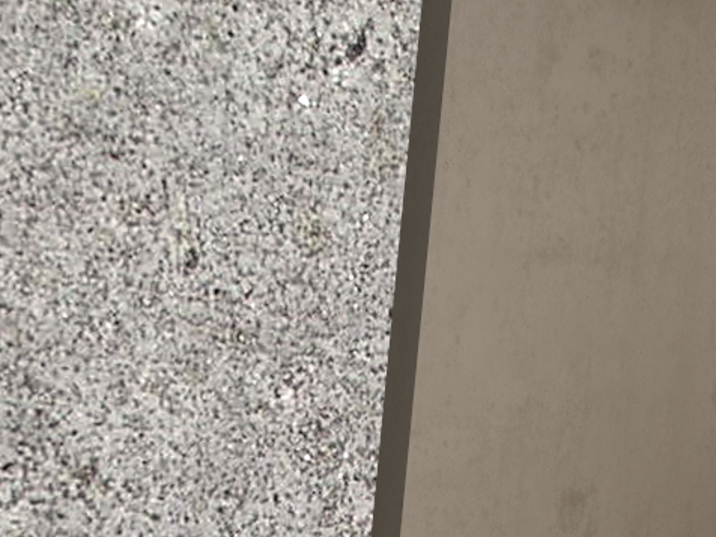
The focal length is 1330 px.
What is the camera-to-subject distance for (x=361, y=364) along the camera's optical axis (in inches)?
20.1

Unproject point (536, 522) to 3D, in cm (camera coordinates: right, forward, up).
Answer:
(59, 434, -84)

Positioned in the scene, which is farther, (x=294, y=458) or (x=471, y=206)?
(x=471, y=206)

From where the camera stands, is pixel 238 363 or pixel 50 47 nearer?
pixel 50 47

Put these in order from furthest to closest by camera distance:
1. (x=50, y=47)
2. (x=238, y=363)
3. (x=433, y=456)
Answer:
(x=433, y=456)
(x=238, y=363)
(x=50, y=47)

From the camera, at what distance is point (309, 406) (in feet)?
1.65

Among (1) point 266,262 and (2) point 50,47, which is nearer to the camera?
(2) point 50,47

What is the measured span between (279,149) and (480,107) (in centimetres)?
375

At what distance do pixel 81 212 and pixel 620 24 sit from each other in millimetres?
4135

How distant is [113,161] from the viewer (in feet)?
1.54

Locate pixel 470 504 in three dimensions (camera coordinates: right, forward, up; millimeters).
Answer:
(358, 4230, -757)

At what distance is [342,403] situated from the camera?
51 cm

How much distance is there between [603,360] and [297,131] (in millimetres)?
4038

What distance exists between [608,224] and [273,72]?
4.02 metres

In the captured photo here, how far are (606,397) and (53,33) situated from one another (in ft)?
13.5

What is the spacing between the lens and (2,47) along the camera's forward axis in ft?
1.49

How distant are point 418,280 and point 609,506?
1.06 m

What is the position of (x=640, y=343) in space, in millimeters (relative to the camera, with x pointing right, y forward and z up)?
(963, 4493, -256)

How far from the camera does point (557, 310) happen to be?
4.34m

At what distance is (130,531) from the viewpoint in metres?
0.48

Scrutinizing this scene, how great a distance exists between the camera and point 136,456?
48 cm

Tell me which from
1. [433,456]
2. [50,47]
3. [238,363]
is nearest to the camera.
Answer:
[50,47]

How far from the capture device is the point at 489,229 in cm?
422
